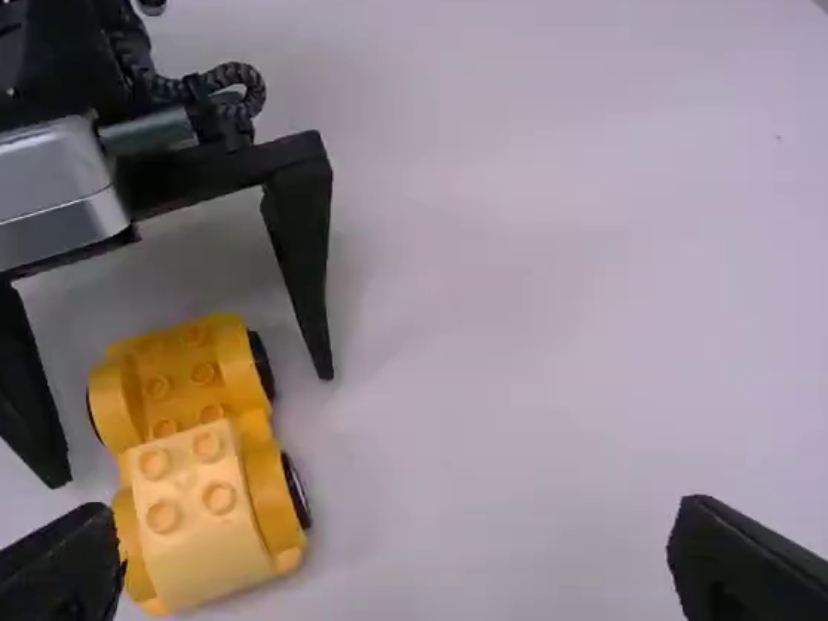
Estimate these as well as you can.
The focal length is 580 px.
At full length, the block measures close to 9.4 cm.
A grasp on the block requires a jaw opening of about 5.2 cm.
